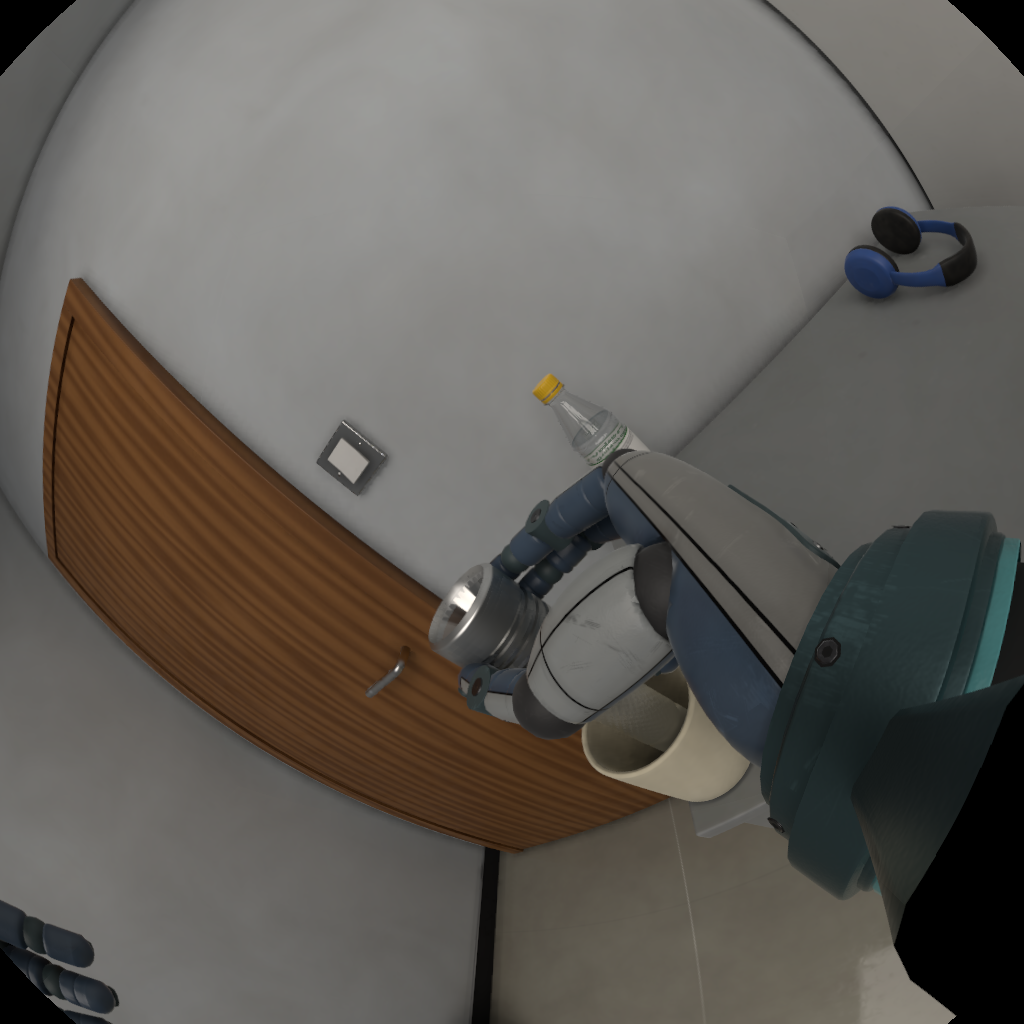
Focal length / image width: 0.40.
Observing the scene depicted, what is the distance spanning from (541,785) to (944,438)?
1146mm

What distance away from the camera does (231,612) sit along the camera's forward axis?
2.301ft

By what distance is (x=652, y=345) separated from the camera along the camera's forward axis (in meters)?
0.485

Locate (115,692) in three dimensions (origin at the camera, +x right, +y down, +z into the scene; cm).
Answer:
(-125.7, 57.2, 74.7)

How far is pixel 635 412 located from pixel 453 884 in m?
1.716

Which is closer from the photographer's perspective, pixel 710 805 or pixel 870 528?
pixel 710 805

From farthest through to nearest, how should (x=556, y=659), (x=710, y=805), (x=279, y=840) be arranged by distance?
(x=279, y=840)
(x=710, y=805)
(x=556, y=659)

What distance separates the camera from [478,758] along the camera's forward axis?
881mm

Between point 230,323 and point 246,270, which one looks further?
point 230,323

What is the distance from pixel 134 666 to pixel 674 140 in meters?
1.857

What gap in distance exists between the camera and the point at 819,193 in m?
0.346

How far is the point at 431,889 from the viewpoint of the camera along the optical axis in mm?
1018

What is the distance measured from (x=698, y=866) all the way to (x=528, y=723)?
1278 mm

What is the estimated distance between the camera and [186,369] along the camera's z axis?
502 mm

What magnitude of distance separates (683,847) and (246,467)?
145.1 centimetres

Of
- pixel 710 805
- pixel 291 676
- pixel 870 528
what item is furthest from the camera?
pixel 291 676

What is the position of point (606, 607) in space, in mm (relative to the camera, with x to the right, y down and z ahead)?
(19, 20, 81)

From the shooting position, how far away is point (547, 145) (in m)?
0.367

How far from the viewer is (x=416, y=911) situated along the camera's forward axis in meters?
0.908

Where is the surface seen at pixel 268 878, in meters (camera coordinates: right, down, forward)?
(-0.742, 1.116, 0.706)

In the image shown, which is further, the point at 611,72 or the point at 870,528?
the point at 611,72

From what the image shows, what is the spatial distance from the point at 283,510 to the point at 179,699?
103.7 cm

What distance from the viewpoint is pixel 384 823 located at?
1141mm
